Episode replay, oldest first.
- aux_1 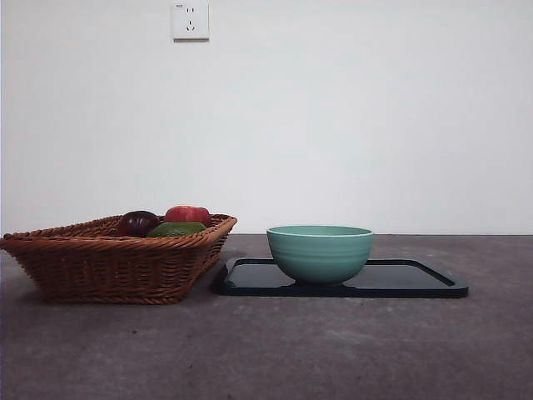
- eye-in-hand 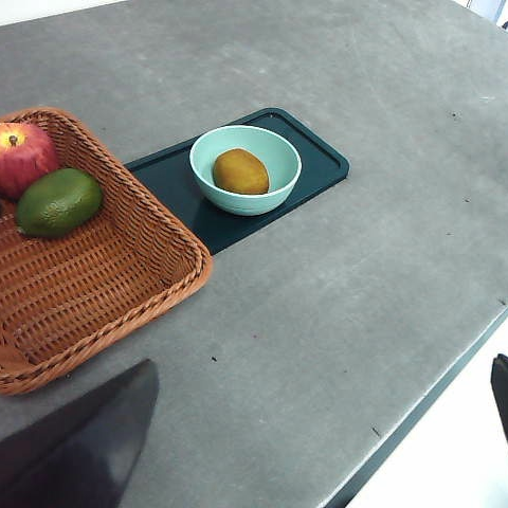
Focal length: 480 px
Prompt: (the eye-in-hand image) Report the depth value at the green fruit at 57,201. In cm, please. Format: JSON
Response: {"answer_cm": 44.7}

